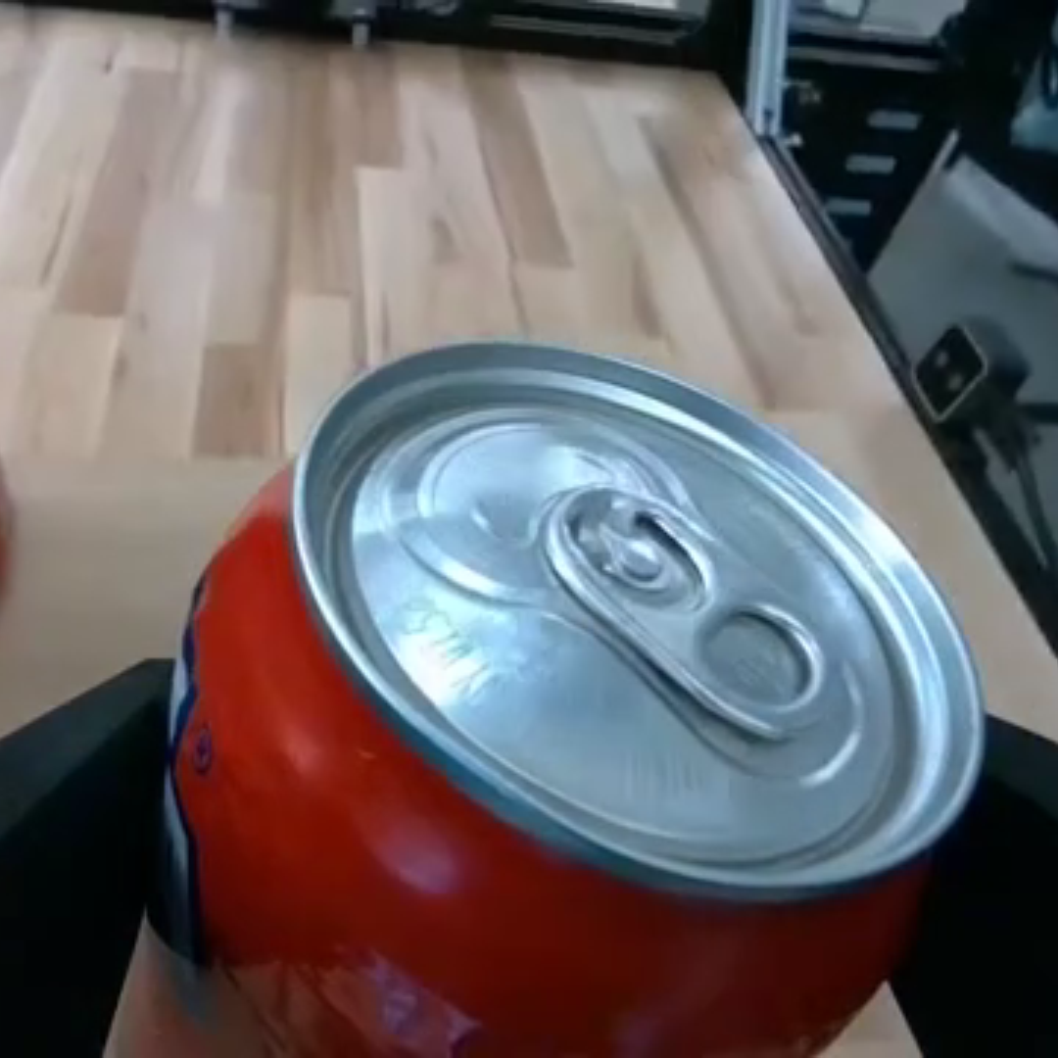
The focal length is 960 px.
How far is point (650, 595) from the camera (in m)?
0.08
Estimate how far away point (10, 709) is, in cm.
20.4
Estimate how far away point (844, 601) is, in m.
0.09
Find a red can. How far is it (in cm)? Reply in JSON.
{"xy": [562, 733], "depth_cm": 7.1}
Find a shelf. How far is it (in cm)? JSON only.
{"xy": [95, 412], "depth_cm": 46.6}
